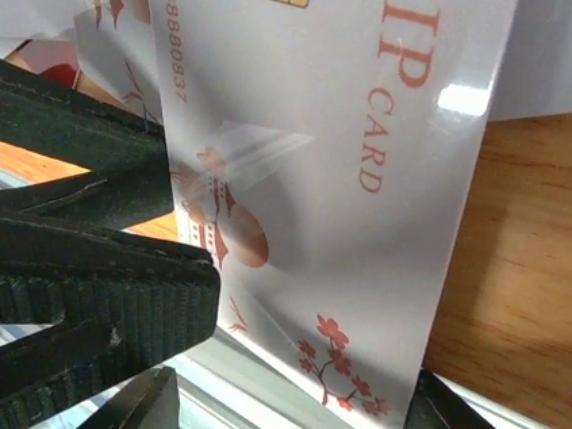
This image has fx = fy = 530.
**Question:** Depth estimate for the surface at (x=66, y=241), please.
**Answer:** That's 6.5 centimeters.

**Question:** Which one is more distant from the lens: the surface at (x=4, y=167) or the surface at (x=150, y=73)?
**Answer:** Looks like the surface at (x=4, y=167).

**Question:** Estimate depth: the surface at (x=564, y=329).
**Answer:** Looks like 7.1 centimeters.

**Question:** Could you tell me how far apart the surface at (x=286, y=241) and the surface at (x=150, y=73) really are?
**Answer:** The distance is about 4.2 centimeters.

